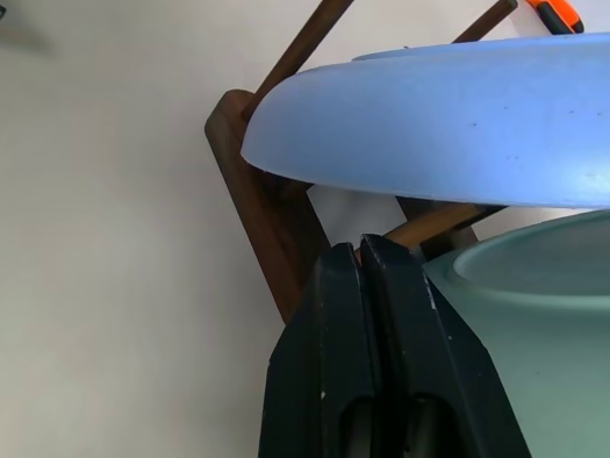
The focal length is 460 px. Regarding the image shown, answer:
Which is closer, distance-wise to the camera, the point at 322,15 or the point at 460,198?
the point at 460,198

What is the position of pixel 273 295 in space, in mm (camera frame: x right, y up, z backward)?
(-13, -27, -189)

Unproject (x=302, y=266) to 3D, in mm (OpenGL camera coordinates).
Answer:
(-1, -15, -181)

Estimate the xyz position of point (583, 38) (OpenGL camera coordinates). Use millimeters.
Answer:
(55, 38, -89)

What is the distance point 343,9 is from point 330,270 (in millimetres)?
106

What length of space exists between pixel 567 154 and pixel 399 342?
0.049 metres

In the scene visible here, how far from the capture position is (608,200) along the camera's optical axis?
79 millimetres

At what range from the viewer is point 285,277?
179mm

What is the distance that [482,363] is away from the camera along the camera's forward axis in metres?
0.063

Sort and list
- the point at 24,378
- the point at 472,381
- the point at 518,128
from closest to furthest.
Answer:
the point at 472,381, the point at 518,128, the point at 24,378

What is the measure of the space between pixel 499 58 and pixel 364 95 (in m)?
0.027

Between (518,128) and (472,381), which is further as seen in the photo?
(518,128)

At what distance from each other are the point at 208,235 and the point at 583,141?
0.461ft

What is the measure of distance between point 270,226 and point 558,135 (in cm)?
11.8

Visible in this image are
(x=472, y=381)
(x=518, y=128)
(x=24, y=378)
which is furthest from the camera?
(x=24, y=378)

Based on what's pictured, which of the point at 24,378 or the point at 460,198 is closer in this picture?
the point at 460,198

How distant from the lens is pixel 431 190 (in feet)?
0.285

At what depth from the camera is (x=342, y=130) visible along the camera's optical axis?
100mm

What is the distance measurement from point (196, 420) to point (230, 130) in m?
0.111

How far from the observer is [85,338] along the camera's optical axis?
0.148 m

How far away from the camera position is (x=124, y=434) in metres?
0.144

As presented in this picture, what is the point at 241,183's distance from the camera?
0.604 feet

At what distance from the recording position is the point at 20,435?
0.425 ft
